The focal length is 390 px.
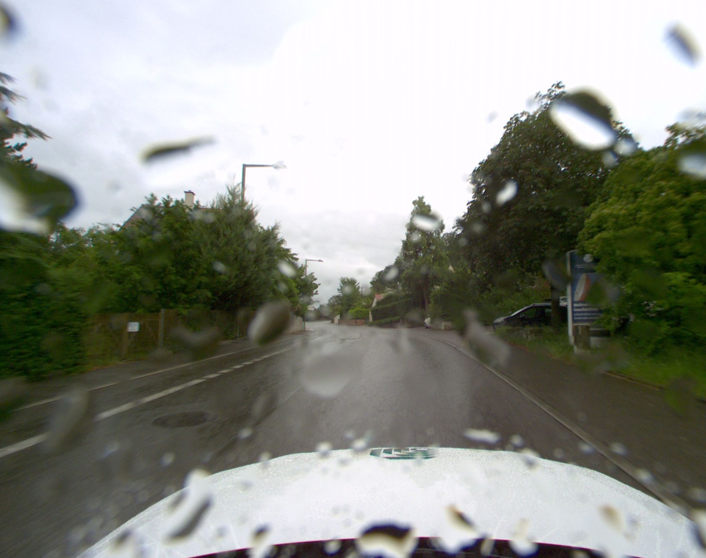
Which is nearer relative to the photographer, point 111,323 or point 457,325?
point 111,323

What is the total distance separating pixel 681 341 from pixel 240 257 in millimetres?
13273

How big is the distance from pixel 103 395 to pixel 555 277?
49.4ft

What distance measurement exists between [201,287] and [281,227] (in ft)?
17.3

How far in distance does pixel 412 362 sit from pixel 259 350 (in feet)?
20.3

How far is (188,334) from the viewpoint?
13.8m

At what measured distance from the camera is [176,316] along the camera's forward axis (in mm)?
13050

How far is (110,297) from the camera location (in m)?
11.8

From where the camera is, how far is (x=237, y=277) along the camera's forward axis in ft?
48.3

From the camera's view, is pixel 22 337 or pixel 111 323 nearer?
pixel 22 337

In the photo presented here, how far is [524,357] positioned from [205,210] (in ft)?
38.1

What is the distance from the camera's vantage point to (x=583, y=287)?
10832mm

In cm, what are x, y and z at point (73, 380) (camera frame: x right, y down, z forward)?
(-556, 204, 848)

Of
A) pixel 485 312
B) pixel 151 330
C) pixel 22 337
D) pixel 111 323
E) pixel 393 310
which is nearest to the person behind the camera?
pixel 22 337

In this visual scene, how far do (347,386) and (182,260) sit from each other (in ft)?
31.7

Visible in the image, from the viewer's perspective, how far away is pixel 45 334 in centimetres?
837

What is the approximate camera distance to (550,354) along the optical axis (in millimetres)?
10029

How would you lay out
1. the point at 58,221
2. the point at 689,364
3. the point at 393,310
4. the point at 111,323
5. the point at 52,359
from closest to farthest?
the point at 689,364, the point at 52,359, the point at 111,323, the point at 58,221, the point at 393,310

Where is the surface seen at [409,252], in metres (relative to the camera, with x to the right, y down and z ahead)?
(7.64, -3.31, 50.82)

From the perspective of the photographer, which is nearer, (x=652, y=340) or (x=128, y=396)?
(x=128, y=396)

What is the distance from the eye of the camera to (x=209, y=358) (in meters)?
11.9

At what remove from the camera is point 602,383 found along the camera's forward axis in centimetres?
617

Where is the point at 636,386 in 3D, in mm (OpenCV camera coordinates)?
(4662, 1735, 5863)
